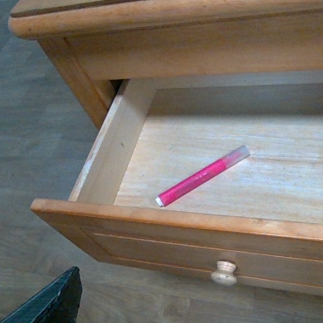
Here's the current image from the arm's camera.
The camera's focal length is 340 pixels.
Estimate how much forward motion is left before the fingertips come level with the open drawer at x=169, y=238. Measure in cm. Approximately 17 cm.
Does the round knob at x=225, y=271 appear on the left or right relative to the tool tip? Right.
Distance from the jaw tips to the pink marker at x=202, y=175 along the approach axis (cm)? Approximately 29 cm.
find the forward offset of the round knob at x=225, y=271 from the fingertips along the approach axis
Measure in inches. Approximately 6 in.
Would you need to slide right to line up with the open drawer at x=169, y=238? No.
